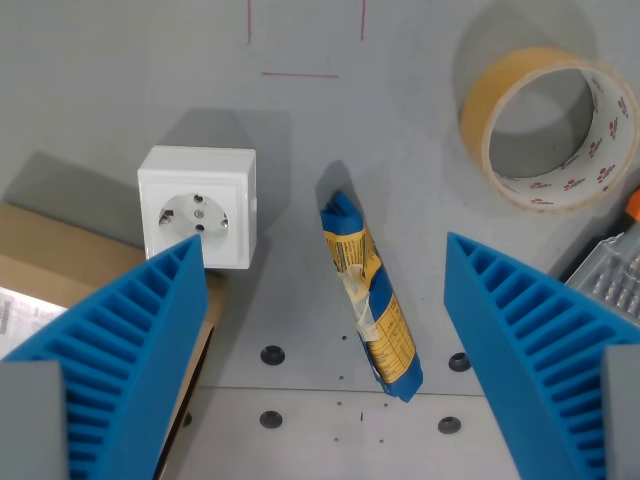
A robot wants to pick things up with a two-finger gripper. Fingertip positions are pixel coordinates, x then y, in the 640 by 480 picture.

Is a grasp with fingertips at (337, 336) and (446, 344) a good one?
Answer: Yes

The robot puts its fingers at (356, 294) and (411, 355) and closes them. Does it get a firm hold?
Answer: No

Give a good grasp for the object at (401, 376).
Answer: [[335, 306], [407, 282]]

